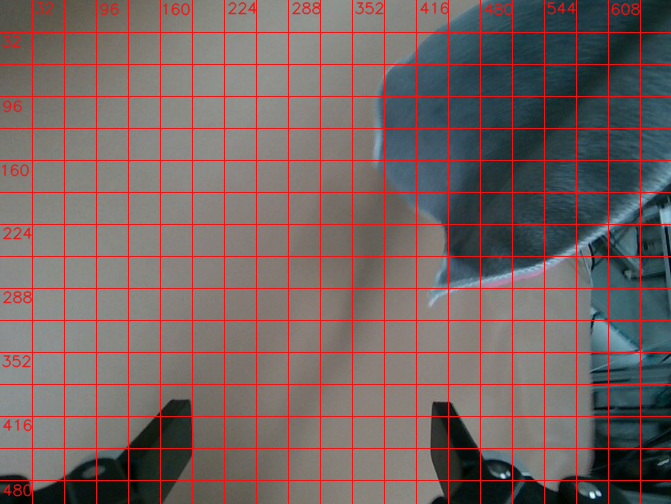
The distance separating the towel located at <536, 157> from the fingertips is 9.4 inches.
